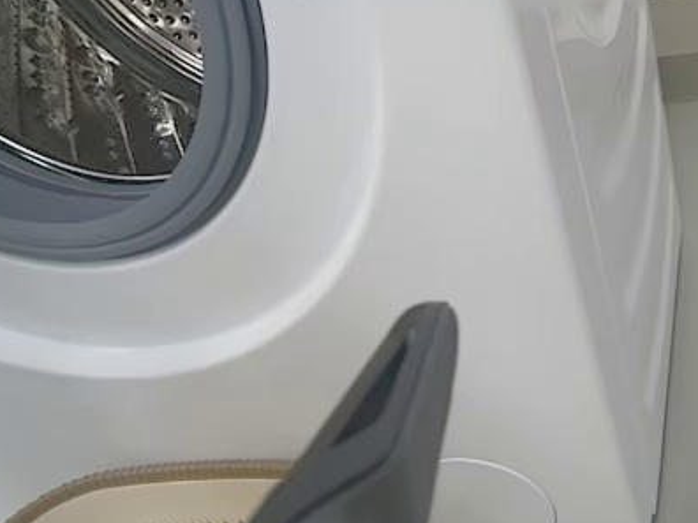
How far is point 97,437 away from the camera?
0.641m

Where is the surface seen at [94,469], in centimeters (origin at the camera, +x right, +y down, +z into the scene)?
(-16.2, 13.8, 66.7)

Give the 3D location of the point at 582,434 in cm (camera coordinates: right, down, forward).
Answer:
(13.0, 9.9, 49.1)

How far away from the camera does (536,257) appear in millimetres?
427

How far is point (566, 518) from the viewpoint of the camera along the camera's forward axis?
0.541 metres

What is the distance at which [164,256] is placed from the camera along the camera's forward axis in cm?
54.3

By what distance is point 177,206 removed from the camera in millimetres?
513

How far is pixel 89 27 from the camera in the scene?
69.3 centimetres

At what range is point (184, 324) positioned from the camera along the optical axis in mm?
568

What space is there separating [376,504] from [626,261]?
0.497 metres

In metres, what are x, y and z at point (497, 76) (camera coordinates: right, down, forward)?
(0.063, -0.080, 0.377)

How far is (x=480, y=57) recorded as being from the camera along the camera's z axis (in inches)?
14.70

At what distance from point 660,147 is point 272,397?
0.401m

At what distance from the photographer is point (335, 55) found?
1.376 ft

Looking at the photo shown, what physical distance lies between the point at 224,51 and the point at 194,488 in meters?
0.311

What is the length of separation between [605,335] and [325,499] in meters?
0.420
